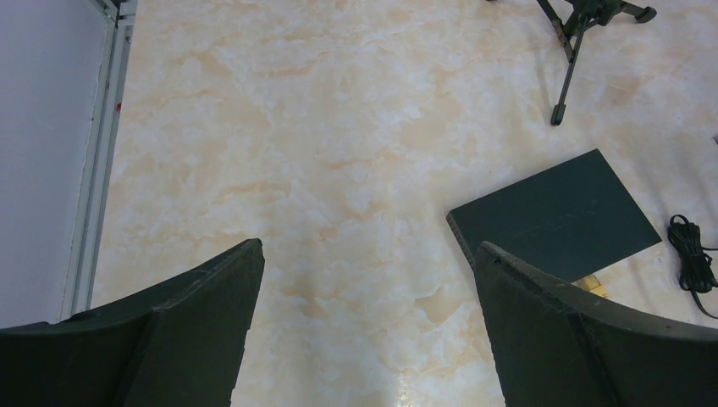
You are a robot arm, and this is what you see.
### Estimate depth: the switch at (x=550, y=217). Answer in a sentence.
The switch at (x=550, y=217) sits 328 millimetres from the camera.

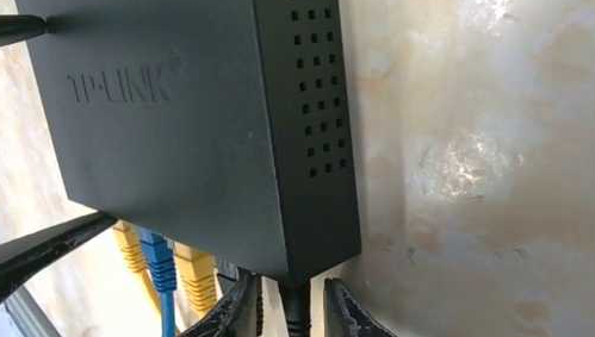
### Estimate depth: the small black plug at (x=297, y=312). Answer in a sentence.
The small black plug at (x=297, y=312) sits 141 millimetres from the camera.

